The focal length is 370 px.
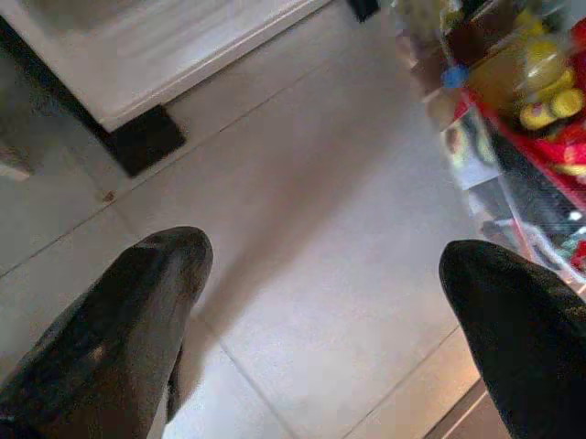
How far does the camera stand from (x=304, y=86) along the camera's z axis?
69.4cm

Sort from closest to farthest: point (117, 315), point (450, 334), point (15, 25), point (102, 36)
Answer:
1. point (117, 315)
2. point (15, 25)
3. point (102, 36)
4. point (450, 334)

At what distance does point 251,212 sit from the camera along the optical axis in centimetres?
66.2

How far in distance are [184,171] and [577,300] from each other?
0.628m

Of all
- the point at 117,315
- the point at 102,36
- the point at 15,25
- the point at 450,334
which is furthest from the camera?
the point at 450,334

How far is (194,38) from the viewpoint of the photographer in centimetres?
61.7

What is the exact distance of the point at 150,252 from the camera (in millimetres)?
77

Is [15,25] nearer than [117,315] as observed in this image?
No

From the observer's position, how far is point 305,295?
0.670 meters

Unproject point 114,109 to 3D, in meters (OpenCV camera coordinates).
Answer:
(-0.275, -0.164, 0.572)

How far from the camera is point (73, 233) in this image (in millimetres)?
599

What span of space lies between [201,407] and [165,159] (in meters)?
0.430

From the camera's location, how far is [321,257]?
2.221 ft

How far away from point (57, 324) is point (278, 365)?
2.115 feet

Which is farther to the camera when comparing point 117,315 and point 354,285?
point 354,285

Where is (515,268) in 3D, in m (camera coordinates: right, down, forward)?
(0.046, 0.011, 0.076)

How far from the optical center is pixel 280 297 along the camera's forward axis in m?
0.662

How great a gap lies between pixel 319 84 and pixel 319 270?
0.348 meters

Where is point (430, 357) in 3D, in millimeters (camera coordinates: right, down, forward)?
(268, 276, 717)

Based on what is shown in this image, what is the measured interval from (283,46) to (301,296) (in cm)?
46.1

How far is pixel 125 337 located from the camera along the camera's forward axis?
0.197 feet

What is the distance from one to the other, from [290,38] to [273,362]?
0.590 m
